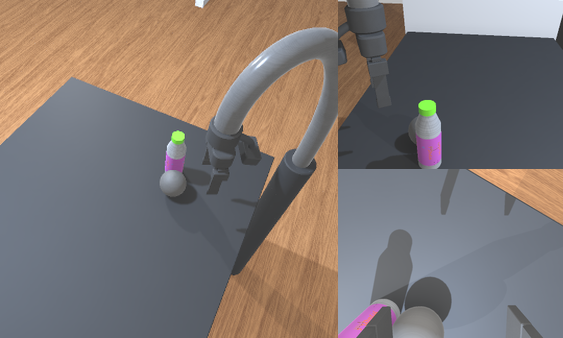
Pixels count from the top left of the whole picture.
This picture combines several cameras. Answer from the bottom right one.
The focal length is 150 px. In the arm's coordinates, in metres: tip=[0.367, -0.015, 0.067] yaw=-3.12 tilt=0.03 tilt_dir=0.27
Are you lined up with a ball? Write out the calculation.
Ball: pixel (418, 324)
Going straight down, the gripper lands at: (451, 271)
Offset right in the image: about -0.037 m
Offset up in the image: about -0.045 m
Image right, in the arm's axes = (cos(yaw), sin(yaw)) = (cos(-3.12), sin(-3.12)) = (-1.000, -0.022)
Image up, in the arm's axes = (-sin(yaw), cos(yaw)) = (0.022, -1.000)
Move = offset right * image right + offset up * image up = -0.037 * (-1.000, -0.022) + (-0.045) * (0.022, -1.000) = (0.036, 0.046) m
Goal = tip + move = (0.367, -0.015) + (0.036, 0.046) = (0.403, 0.031) m
Length of the move = sqrt(0.036^2 + 0.046^2) = 0.058 m
Lined up (within 0.02 m)? 0.058 >= 0.02, so no
